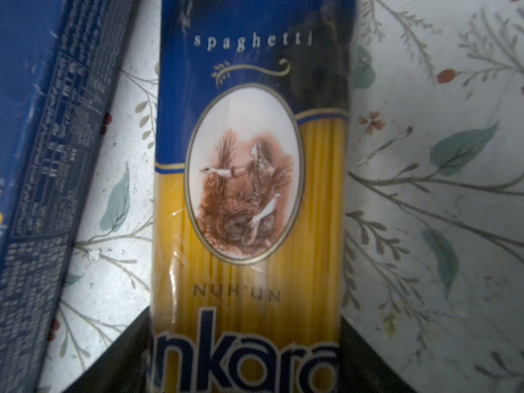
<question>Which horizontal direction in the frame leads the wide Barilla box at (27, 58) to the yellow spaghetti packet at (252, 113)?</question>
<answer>right</answer>
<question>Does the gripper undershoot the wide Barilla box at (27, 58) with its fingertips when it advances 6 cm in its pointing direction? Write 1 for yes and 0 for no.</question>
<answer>0</answer>
